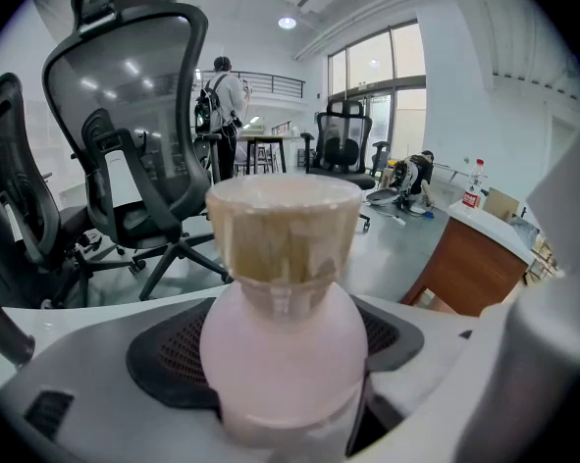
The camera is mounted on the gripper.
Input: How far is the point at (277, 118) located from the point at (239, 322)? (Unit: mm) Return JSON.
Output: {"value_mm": 6780}
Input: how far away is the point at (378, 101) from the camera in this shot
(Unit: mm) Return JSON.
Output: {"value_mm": 2791}
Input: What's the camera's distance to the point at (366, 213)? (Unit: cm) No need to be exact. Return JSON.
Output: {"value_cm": 158}
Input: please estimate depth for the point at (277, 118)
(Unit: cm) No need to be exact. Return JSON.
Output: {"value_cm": 502}
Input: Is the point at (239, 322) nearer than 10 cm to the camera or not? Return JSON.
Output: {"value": true}
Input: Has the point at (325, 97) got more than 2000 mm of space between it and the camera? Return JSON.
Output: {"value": true}
